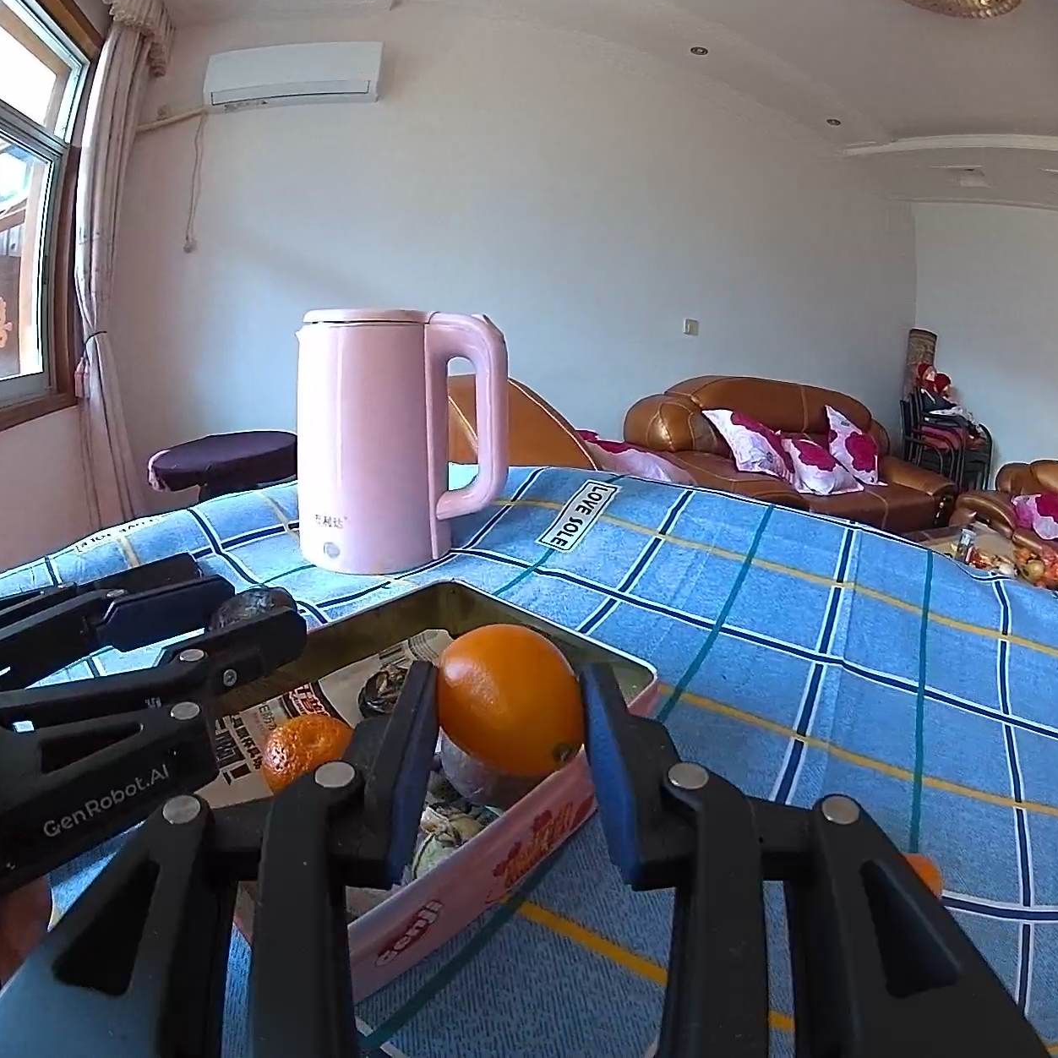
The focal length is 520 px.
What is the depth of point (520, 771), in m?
0.11
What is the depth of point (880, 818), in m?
0.17
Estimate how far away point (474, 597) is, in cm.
30.6
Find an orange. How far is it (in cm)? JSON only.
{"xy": [510, 700], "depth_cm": 10.8}
